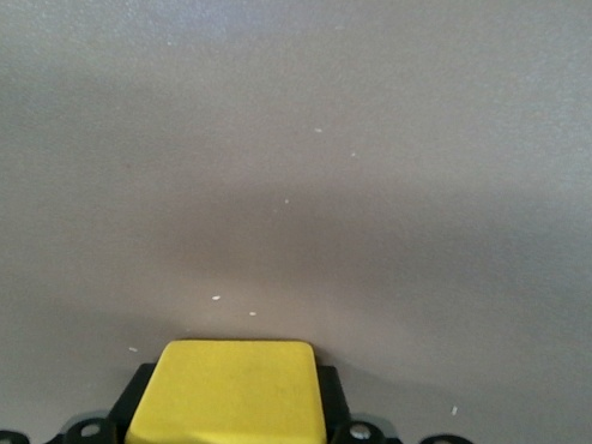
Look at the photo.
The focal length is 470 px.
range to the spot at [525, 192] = 5.7 in
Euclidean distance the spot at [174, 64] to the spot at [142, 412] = 3.8 in
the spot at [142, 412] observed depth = 4.5 in
